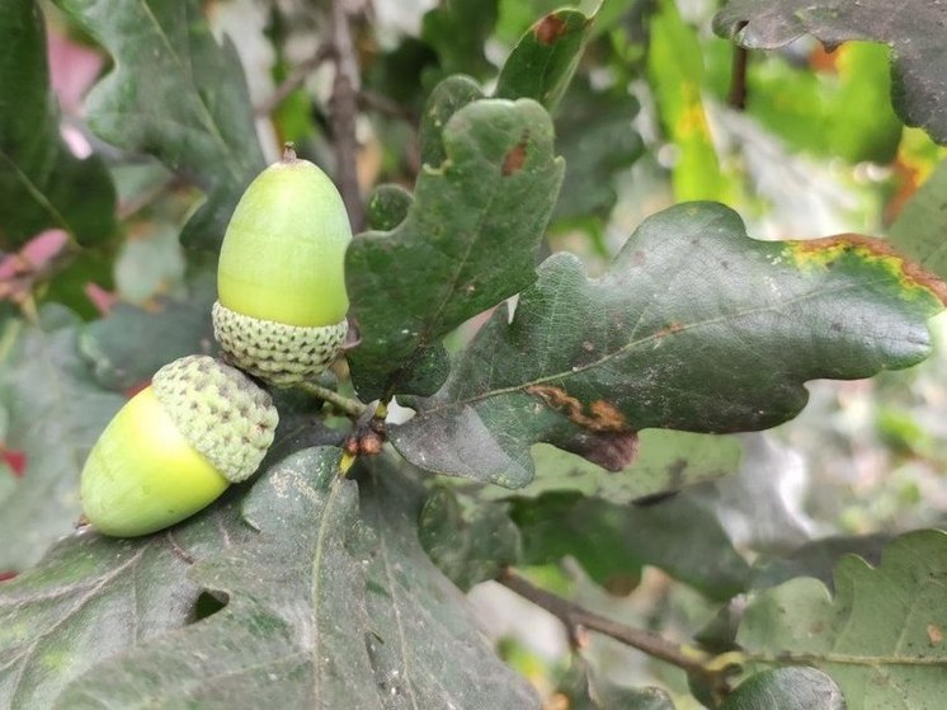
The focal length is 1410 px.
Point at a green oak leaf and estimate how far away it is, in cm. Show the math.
Pixel: (669, 343)
Edges: (391, 431), (924, 274)
Size in the image = √((924 − 391)² + (431 − 274)²) = 556 px
Real size ≈ 7.0 cm
Depth = focal length × real size / size in the image = 1410 × 7.0 / 556 = 17.8 cm
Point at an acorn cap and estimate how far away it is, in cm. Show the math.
Pixel: (277, 346)
Edges: (213, 334), (335, 356)
Size in the image = √((335 − 213)² + (356 − 334)²) = 124 px
Real size ≈ 1.6 cm
Depth = focal length × real size / size in the image = 1410 × 1.6 / 124 = 18.2 cm
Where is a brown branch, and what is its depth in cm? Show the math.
Pixel: (616, 629)
Edges: (496, 578), (722, 675)
Size in the image = √((722 − 496)² + (675 − 578)²) = 246 px
Real size ≈ 3.9 cm
Depth = focal length × real size / size in the image = 1410 × 3.9 / 246 = 22.4 cm
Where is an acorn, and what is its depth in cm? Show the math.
Pixel: (283, 273)
Edges: (273, 382), (291, 144)
Size in the image = √((291 − 273)² + (382 − 144)²) = 239 px
Real size ≈ 2.9 cm
Depth = focal length × real size / size in the image = 1410 × 2.9 / 239 = 17.1 cm
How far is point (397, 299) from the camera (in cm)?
16.7
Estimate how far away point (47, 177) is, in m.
0.237
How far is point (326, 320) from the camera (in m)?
0.176
